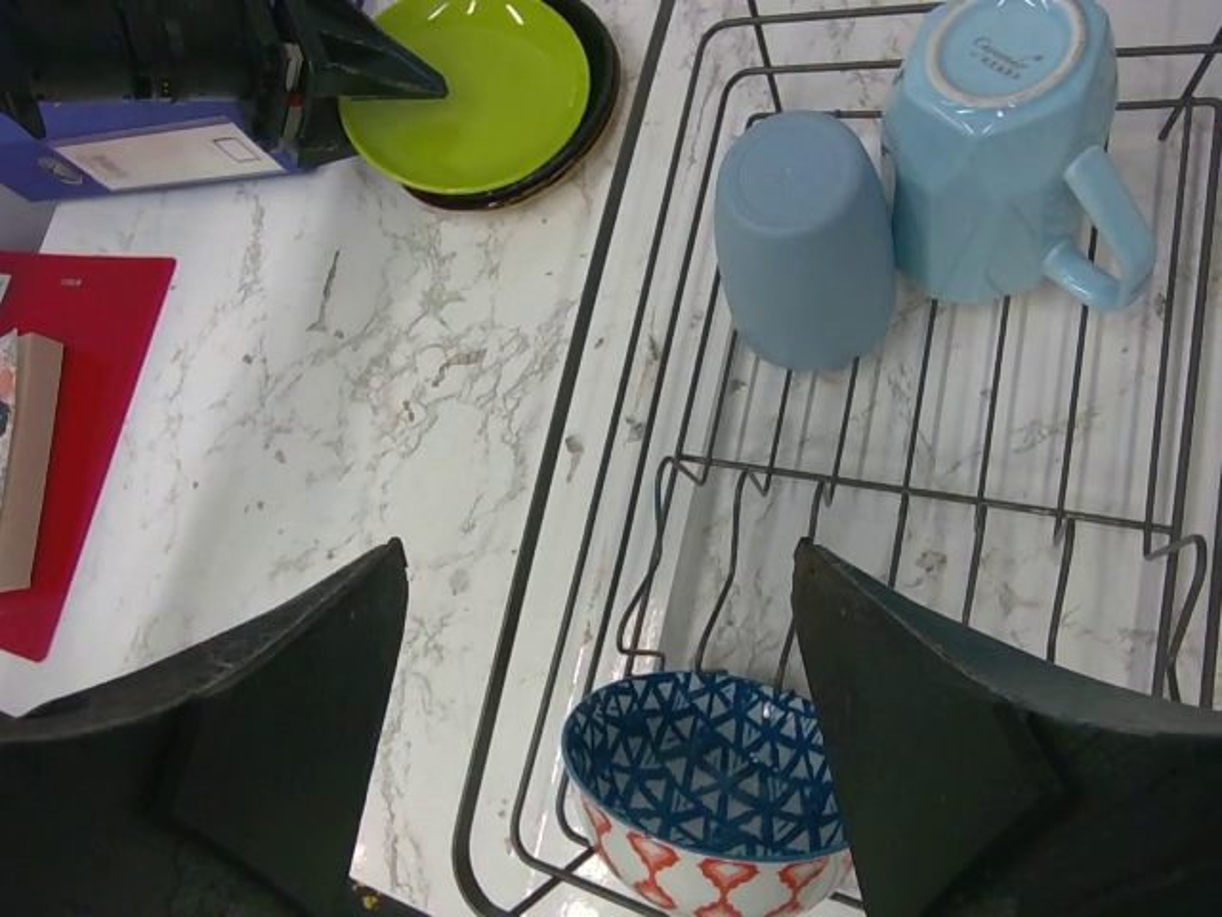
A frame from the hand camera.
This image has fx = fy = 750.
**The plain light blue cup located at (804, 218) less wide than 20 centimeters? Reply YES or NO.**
YES.

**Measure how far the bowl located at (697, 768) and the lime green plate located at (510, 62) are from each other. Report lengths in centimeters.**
42.4 centimeters.

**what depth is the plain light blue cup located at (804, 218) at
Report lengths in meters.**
0.261 meters.

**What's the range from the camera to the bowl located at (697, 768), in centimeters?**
31.8 centimeters.

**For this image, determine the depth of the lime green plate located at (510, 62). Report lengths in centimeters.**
46.8 centimeters.

